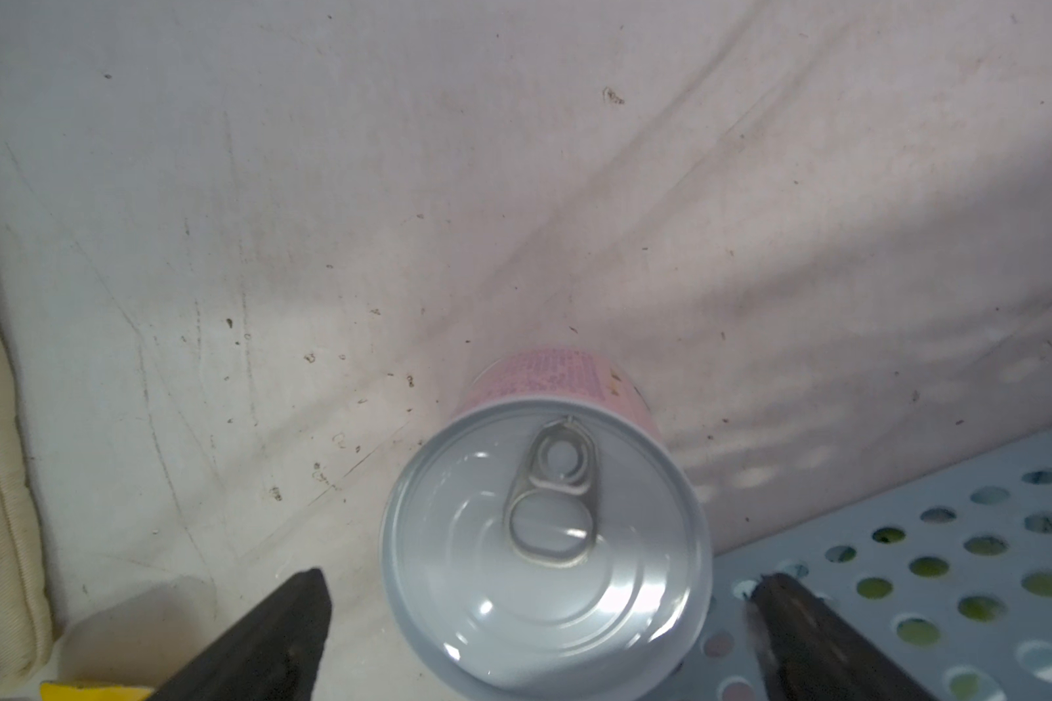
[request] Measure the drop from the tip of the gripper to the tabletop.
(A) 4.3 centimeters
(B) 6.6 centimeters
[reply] B
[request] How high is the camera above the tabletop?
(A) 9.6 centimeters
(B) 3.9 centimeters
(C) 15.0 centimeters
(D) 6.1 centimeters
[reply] C
